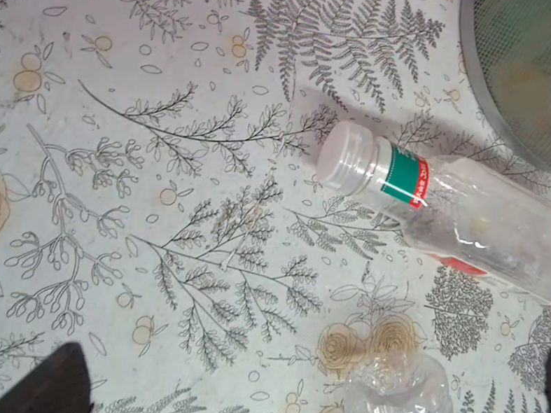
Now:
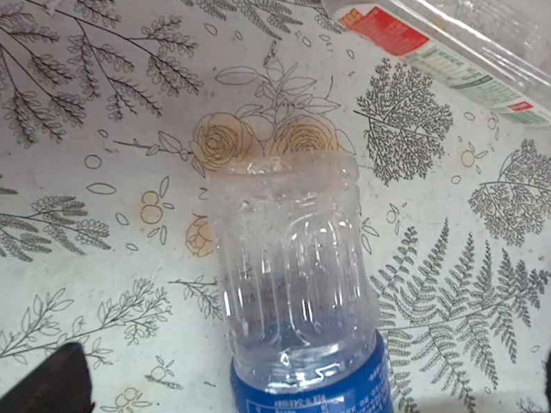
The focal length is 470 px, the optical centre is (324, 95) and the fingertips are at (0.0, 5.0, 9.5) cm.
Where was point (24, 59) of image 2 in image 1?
[208, 306]
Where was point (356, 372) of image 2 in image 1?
out of view
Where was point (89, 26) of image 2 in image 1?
[248, 273]
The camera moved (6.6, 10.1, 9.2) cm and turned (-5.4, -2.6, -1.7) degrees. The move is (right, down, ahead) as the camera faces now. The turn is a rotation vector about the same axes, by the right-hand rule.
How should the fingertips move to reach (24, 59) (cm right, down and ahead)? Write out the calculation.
Match in image 1: (208, 306)
Lens distortion: small
Corrected for the turn = (208, 306) rotated by (5.4, 2.6, 1.7) degrees = (229, 250)
Parallax in x = 229 - 24 = 205 px
Pixels from centre = 229 - 324 = -95 px
Depth = (focal length * move right - pixels from centre * move ahead) / parallax = (470 * 6.6 - (-95) * 9.2) / 205 = (3102 - (-874)) / 205 = 3976 / 205 = 19.4 cm
Right of the camera = (x - centre x) * depth / focal length = (24 - 324) * 19.4 / 470 = -12.4 cm
Down from the camera = (y - centre y) * depth / focal length = (59 - 95) * 19.4 / 470 = -1.5 cm
Offset = (right, down, depth) - fingertips = (-12.4, -1.5, 19.4) - (0.0, 5.0, 9.5) = (-12.4, -6.5, 9.9) cm
Between the fingers? no
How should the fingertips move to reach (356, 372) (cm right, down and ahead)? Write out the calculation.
Match in image 1: out of view, so can't triangulate
Depth: about 17.3 cm
Right of the camera: about 1.2 cm
Down from the camera: about 9.5 cm
Offset = (right, down, depth) - fingertips = (1.2, 9.5, 17.3) - (0.0, 5.0, 9.5) = (1.2, 4.5, 7.8) cm
Between the fingers? no
